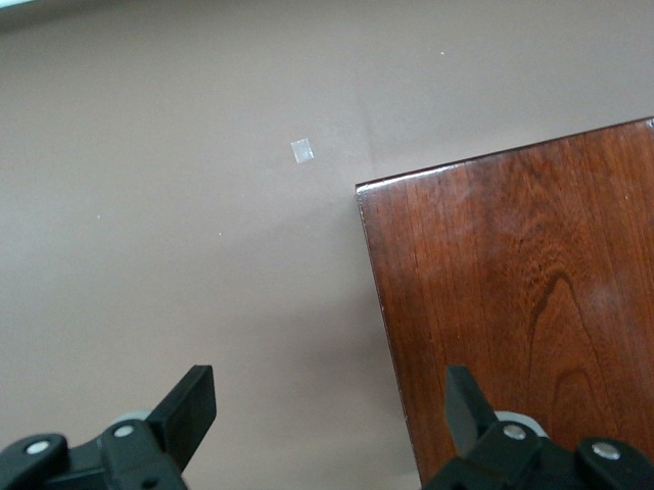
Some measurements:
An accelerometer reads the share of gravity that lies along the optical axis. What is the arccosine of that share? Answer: Around 6 degrees
